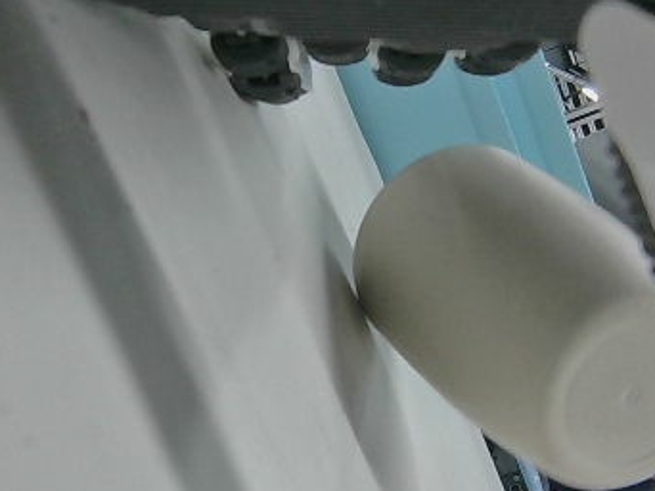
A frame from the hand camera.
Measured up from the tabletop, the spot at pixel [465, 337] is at 1.3 in.
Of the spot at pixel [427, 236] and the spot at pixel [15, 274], the spot at pixel [15, 274] is lower.
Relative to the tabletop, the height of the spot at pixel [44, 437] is 0.0 in.
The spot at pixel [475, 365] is 1.3 in above the tabletop.
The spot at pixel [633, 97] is 2.6 in above the tabletop.
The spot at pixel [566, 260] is 2.5 in above the tabletop.
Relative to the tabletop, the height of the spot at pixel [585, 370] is 2.3 in.
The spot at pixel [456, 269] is 1.4 in above the tabletop.
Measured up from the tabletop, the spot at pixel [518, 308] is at 1.9 in.
